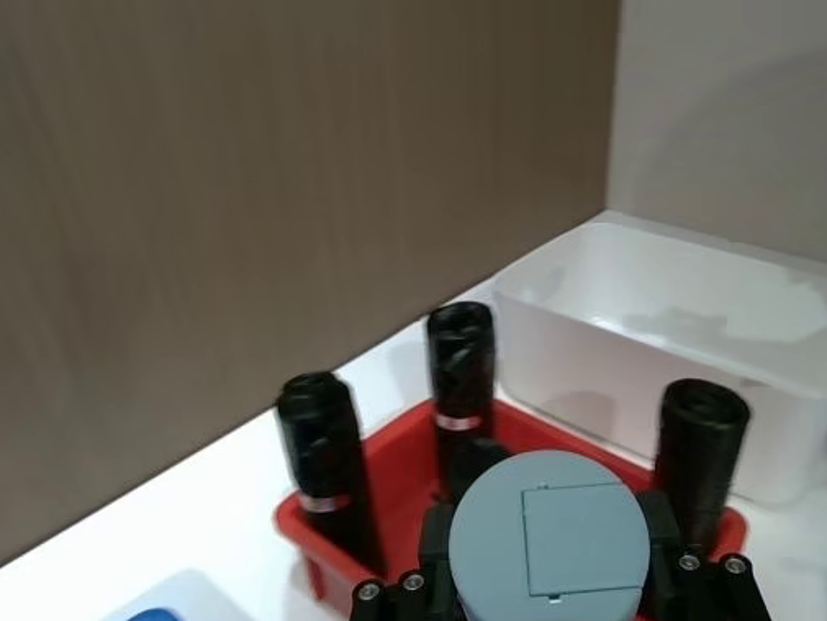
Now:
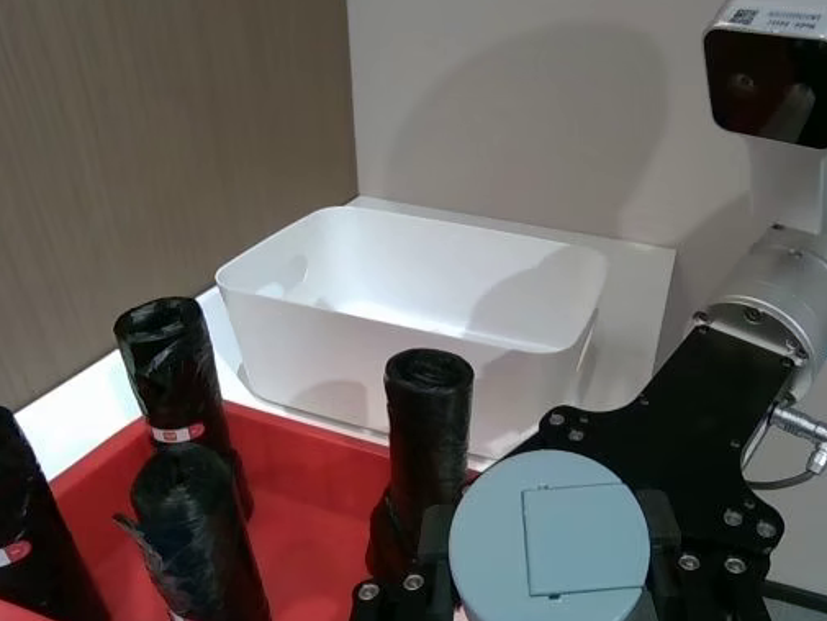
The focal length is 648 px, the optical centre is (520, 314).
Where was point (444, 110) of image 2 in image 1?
[703, 130]
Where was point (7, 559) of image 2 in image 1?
[334, 506]
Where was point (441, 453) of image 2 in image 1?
[706, 485]
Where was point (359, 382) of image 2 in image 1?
[609, 396]
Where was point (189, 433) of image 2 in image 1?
[468, 423]
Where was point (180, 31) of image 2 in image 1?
[478, 58]
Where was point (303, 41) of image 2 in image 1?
[576, 63]
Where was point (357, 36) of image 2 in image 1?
[625, 57]
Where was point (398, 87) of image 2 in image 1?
[659, 106]
